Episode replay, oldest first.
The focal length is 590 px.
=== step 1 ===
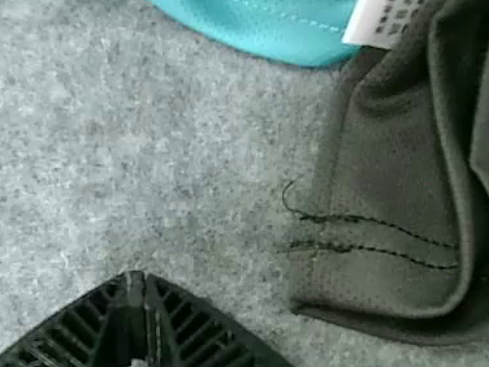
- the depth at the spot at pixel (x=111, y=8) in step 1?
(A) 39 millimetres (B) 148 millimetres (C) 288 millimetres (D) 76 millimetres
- B
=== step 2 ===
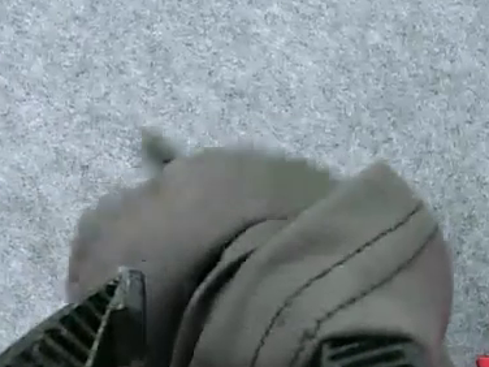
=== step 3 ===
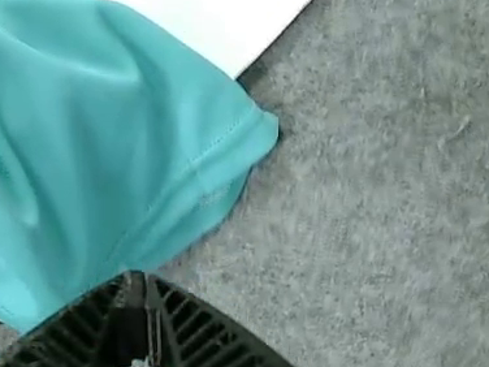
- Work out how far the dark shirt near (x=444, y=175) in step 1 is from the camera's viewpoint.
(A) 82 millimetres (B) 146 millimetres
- B
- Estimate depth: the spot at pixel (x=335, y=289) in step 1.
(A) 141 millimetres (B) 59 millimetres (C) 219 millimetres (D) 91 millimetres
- A
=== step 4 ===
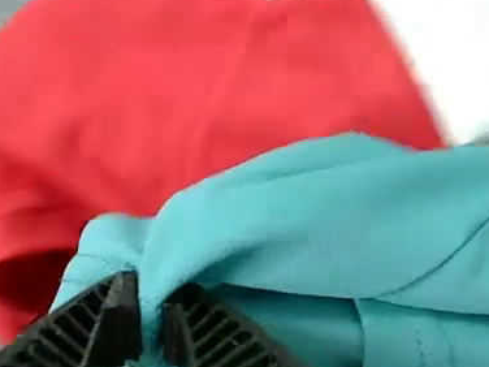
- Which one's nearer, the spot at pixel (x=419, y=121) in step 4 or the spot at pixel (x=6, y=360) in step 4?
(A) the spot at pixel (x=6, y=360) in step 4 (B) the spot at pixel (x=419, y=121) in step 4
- A
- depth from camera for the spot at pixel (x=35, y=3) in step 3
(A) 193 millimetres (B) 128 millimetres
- A
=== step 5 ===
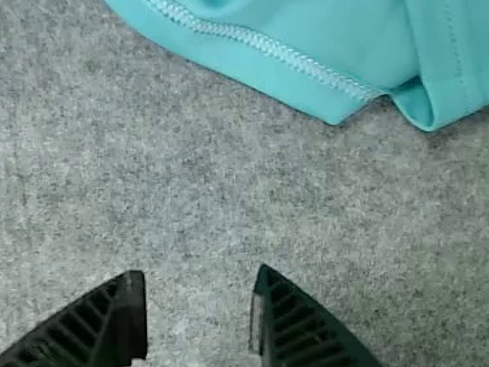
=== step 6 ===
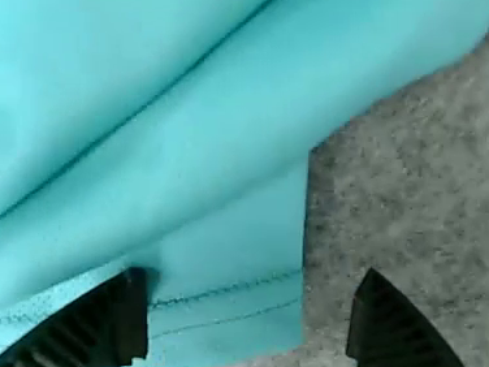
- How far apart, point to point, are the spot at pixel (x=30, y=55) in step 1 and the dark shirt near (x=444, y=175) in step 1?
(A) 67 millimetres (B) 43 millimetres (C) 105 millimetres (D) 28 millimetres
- C
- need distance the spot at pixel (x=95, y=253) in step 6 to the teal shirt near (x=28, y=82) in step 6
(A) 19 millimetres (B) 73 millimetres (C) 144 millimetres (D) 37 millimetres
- D
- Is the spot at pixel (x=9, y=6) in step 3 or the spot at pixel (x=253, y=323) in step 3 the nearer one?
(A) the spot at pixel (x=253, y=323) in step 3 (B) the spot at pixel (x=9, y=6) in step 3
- B
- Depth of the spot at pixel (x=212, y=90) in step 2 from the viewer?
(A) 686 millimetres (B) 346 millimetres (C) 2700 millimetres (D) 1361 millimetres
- B
